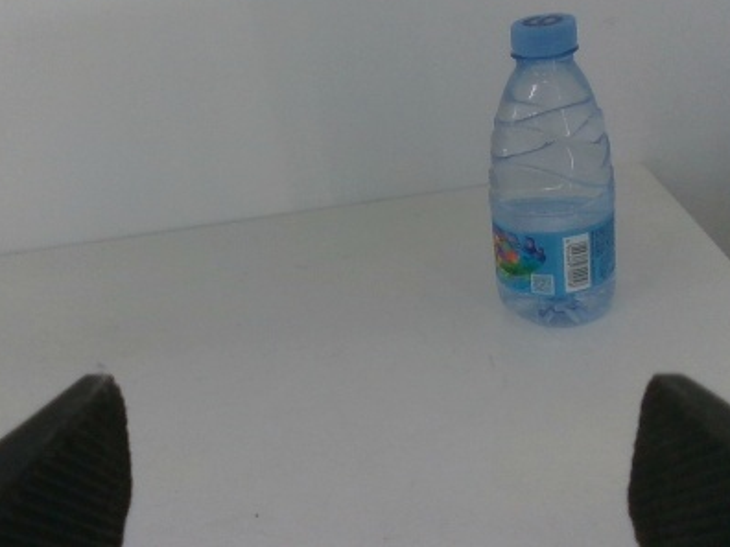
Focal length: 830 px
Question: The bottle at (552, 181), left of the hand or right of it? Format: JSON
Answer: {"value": "right"}

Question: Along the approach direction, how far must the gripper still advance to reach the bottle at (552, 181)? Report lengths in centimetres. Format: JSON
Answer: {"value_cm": 29.6}

